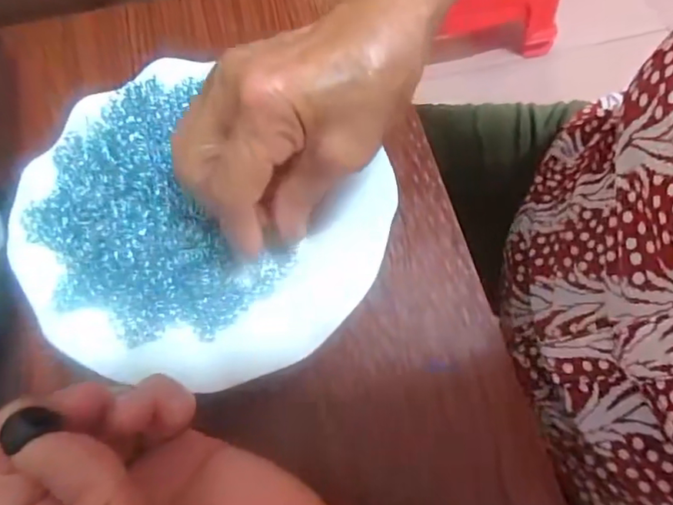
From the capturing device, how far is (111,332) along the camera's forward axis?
256 millimetres

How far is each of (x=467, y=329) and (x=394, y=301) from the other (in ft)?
0.13

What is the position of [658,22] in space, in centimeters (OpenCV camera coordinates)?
(59.2, -42.3, 98.6)

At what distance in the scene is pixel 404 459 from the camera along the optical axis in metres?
0.25

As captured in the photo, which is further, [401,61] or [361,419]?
[361,419]

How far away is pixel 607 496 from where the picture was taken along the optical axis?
0.930 feet

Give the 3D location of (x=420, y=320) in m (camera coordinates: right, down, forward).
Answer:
(0.043, 0.035, 0.280)

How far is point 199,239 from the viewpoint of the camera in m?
0.27

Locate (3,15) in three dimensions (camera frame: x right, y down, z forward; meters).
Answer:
(-0.540, -0.384, 0.878)

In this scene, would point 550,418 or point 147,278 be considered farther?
point 550,418

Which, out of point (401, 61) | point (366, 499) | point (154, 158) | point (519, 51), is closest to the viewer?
point (401, 61)

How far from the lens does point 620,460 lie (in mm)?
265

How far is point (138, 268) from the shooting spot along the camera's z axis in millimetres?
261

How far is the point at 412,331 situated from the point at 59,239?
18.0 cm

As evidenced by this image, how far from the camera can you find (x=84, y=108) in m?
0.30

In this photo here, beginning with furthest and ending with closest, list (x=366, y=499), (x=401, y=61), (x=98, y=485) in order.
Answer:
1. (x=366, y=499)
2. (x=401, y=61)
3. (x=98, y=485)

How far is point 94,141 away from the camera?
0.28 metres

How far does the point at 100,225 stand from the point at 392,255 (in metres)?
0.15

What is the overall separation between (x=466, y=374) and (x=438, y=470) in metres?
0.05

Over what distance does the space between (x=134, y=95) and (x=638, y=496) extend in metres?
0.33

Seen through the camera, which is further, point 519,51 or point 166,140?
point 519,51

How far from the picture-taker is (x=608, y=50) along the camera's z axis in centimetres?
100.9

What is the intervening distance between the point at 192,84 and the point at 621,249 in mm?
234
